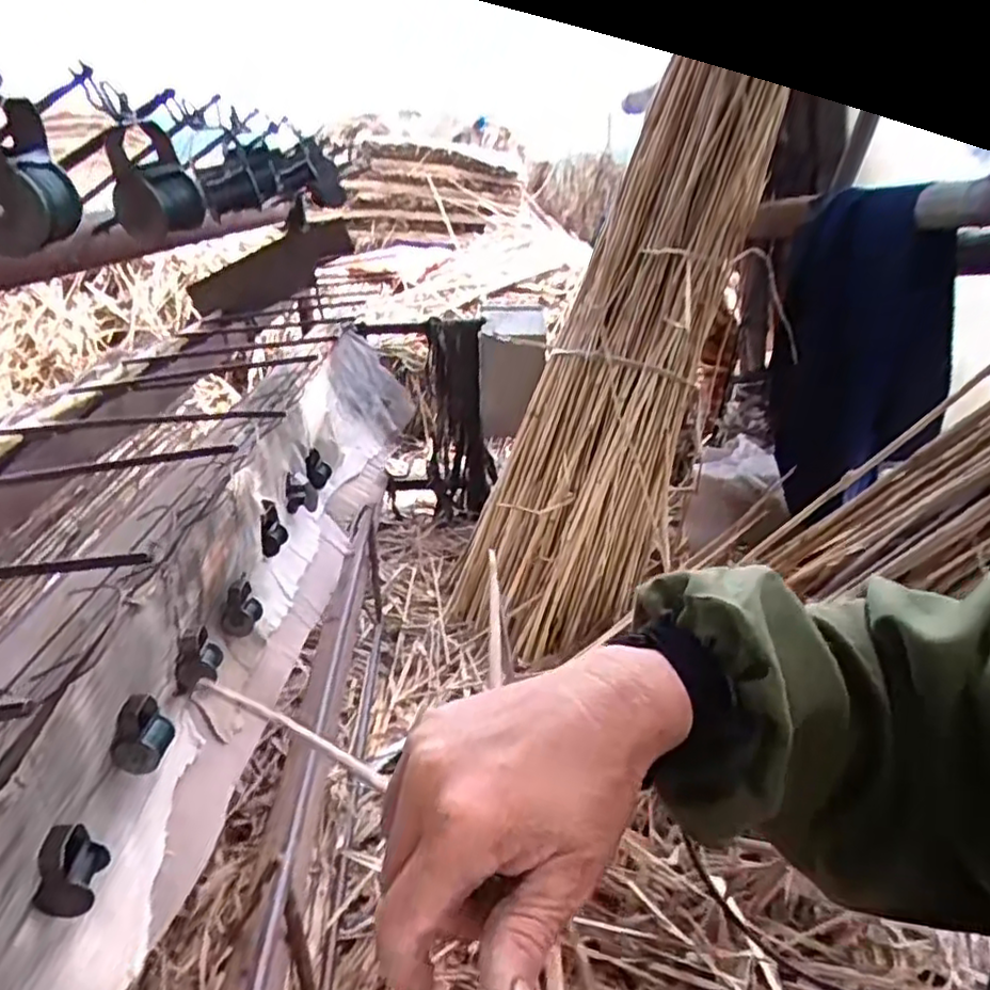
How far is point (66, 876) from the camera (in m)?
0.59
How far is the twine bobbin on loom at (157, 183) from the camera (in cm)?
50.0
